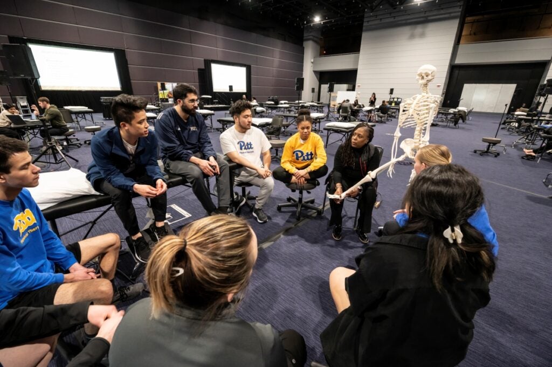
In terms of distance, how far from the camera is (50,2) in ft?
27.3

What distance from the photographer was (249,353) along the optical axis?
606mm

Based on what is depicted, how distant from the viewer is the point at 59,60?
8.80 m

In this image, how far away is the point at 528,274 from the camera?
2121mm

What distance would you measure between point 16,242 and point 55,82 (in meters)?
11.4

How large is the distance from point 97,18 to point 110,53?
49.0 inches

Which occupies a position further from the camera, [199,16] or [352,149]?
[199,16]

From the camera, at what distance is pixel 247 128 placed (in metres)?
2.90

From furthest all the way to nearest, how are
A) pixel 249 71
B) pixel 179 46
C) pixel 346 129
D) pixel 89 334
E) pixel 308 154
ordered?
pixel 249 71 → pixel 179 46 → pixel 346 129 → pixel 308 154 → pixel 89 334

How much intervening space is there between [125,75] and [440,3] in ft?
57.5

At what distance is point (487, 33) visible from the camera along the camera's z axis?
14.0m

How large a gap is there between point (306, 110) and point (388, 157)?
3.70m

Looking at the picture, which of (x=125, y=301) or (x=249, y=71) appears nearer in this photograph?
(x=125, y=301)

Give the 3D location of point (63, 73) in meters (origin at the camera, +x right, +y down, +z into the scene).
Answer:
(-8.31, -4.30, 8.98)

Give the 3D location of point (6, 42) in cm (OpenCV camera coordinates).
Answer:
(-919, -480, 784)

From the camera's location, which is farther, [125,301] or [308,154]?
[308,154]

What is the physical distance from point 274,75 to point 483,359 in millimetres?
18011

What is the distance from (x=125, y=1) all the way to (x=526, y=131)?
17.5 m

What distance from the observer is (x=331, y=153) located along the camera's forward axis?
20.6 ft

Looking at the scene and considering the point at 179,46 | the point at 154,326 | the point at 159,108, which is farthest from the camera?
the point at 179,46

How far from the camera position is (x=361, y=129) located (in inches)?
97.2

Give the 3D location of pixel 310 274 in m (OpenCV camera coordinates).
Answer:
(0.32, 0.84, 2.12)

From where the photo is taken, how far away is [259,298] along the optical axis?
187cm
